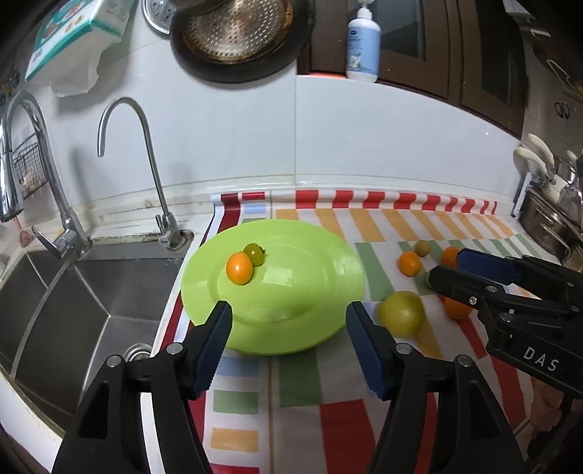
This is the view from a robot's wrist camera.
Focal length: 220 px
(1) Under 0.1 m from the camera, pixel (354, 238)?
Solution: no
(2) Identify the one closer to the camera: pixel (301, 150) or pixel (306, 378).
Solution: pixel (306, 378)
(3) Next, the distance between pixel (301, 150) and pixel (178, 104).
Solution: 0.239 m
(4) Determine whether pixel (370, 265) is positioned at a distance of less than 0.7 m from the camera.
Solution: yes
(5) Find the real distance, not the image one, between pixel (306, 378) and pixel (387, 122).
Solution: 0.420 m
